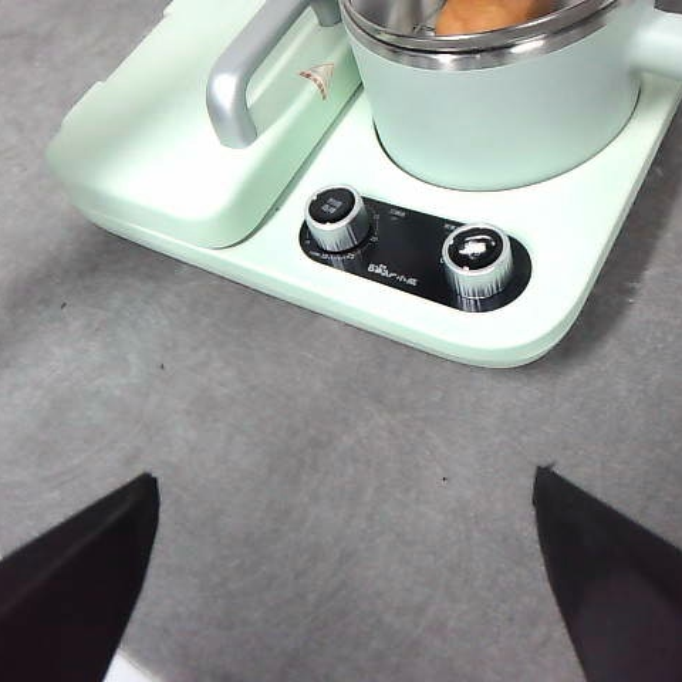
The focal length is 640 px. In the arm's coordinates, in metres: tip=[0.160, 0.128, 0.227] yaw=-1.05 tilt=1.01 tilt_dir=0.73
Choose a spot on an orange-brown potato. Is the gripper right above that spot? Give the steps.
Orange-brown potato: at (480, 22)
Spot straight below the gripper: (490, 662)
Error right in the image ~ 0.044 m
Error up in the image ~ 0.252 m
Image right, in the arm's axes = (cos(yaw), sin(yaw)) = (cos(-1.05), sin(-1.05)) = (0.498, -0.867)
Image up, in the arm's axes = (-sin(yaw), cos(yaw)) = (0.867, 0.498)
Move = error right * image right + error up * image up = 0.044 * (0.498, -0.867) + 0.252 * (0.867, 0.498) = (0.240, 0.087) m
New position = tip + move = (0.160, 0.128) + (0.240, 0.087) = (0.400, 0.215) m
Distance to move = sqrt(0.240**2 + 0.087**2) = 0.255 m
Lined up (within 0.02 m)? 0.255 >= 0.02, so no
